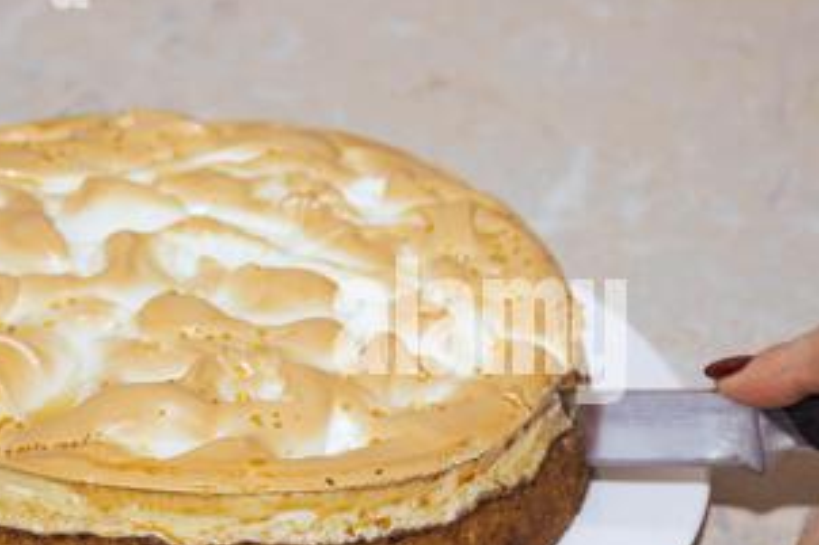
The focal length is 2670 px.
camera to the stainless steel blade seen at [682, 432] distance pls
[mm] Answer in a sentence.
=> The camera's distance to the stainless steel blade seen at [682, 432] comes out to 907 mm.
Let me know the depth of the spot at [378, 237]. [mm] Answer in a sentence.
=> In this image, the depth of the spot at [378, 237] is roughly 944 mm.
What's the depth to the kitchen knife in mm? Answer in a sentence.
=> Relative to the camera, the kitchen knife sits at a depth of 905 mm.
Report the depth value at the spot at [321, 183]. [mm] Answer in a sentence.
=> The scene depth at the spot at [321, 183] is 971 mm.
